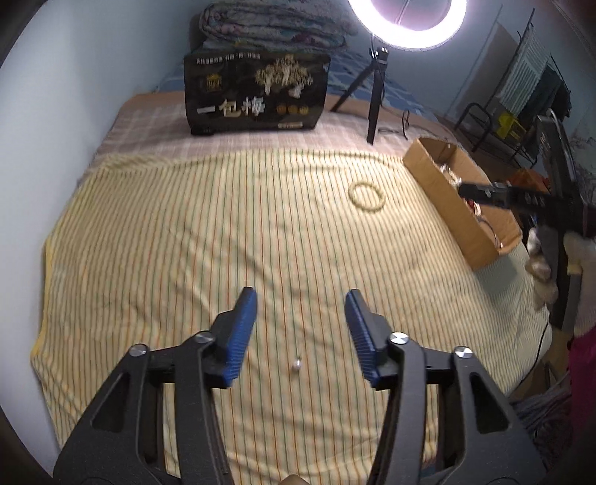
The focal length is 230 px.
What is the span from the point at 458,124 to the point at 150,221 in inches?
93.70

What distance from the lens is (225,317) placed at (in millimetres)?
95

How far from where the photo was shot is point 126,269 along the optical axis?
197mm

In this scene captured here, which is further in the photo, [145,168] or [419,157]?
[419,157]

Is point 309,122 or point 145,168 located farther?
point 309,122

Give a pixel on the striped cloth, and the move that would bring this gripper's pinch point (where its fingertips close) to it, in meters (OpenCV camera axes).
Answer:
(167, 231), offset (-0.150, -0.039, 0.104)

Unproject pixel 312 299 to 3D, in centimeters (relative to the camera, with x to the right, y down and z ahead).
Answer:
(1.5, 6.6, 23.1)

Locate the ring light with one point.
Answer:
[407,22]

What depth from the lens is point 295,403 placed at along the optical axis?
0.17 meters

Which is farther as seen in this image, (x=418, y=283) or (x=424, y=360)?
(x=418, y=283)

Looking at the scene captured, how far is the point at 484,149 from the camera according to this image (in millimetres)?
1594

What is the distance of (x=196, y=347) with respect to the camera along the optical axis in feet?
0.23

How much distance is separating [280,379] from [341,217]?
0.678 feet

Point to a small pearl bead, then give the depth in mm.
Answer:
(297, 366), 190 mm

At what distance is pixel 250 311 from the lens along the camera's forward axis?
108 mm

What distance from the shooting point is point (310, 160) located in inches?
13.60

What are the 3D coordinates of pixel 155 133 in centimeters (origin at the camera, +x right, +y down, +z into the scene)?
(-25.8, -18.3, 32.6)

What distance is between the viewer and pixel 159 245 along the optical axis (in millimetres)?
223

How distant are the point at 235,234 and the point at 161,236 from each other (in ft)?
0.29

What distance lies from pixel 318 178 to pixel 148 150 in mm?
281
